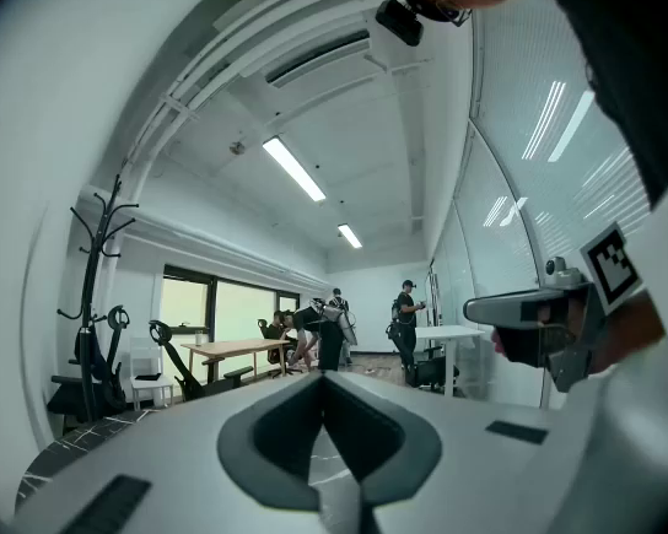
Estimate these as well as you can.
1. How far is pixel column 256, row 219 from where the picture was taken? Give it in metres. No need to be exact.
3.3 meters.
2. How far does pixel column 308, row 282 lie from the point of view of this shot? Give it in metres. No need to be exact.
4.6 meters.
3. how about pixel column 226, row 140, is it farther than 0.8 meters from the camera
Yep.
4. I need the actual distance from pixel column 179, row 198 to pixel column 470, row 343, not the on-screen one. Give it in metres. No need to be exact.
3.9 meters.
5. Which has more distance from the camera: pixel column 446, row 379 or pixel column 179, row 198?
Pixel column 179, row 198.
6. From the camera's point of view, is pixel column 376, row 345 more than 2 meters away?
Yep.
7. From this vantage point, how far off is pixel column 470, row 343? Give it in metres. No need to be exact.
1.7 meters.
